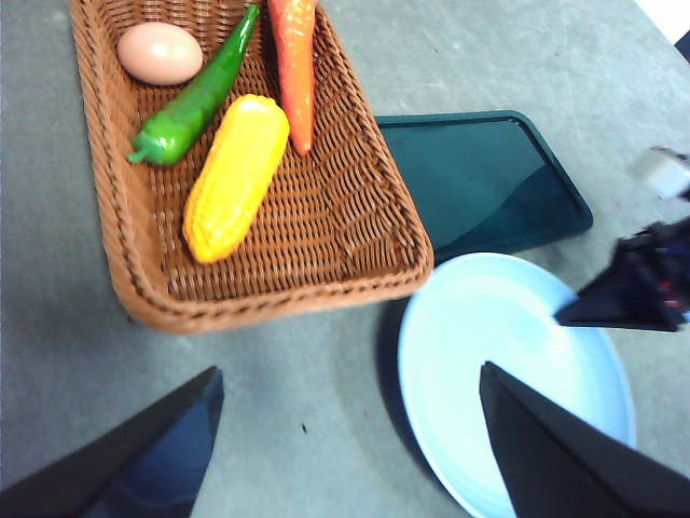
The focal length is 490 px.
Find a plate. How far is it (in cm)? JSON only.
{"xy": [485, 307], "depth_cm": 41.2}
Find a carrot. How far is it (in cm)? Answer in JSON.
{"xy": [293, 94], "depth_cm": 38.8}
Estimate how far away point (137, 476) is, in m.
0.083
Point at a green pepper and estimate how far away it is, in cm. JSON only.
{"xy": [176, 126], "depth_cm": 32.8}
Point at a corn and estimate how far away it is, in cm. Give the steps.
Location: (229, 191)
Edge pixels: (204, 166), (264, 193)
Span in pixels = √((264 − 204)² + (193 − 166)²) = 66 px
Physical span ≈ 4.2 cm
Distance = focal length × physical span ÷ span in pixels = 490 × 4.2 ÷ 66 = 31.2 cm
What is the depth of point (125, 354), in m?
0.291
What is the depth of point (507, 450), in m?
0.104
